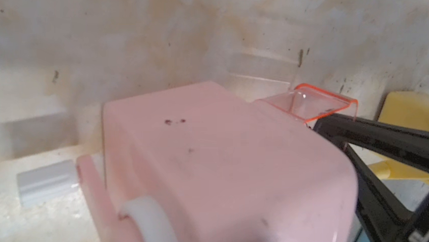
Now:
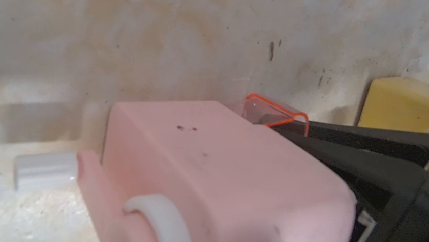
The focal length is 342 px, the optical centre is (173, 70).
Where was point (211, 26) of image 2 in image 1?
[250, 32]
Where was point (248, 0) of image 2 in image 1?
[284, 10]
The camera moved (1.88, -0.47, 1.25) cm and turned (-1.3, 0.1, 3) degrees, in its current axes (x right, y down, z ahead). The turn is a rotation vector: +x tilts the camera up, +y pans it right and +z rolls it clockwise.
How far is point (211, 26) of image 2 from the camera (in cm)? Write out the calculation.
In image 1: (250, 32)
Lens distortion: small
Without the rotation = (250, 32) rotated by (1.3, -0.1, -3) degrees = (247, 20)
Disparity in x = 247 - 211 = 36 px
Pixels from centre = 247 - 173 = 74 px
Depth = (focal length * move right - pixels from centre * move ahead) / disparity = (342 * 1.88 - 74 * 1.25) / 36 = (642.96 - 92.5) / 36 = 550.46 / 36 = 15.3 cm
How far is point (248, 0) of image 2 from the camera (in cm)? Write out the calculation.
In image 1: (284, 10)
Lens distortion: small, but non-square pixels can throw off triangulation
Estimated depth: about 15.9 cm
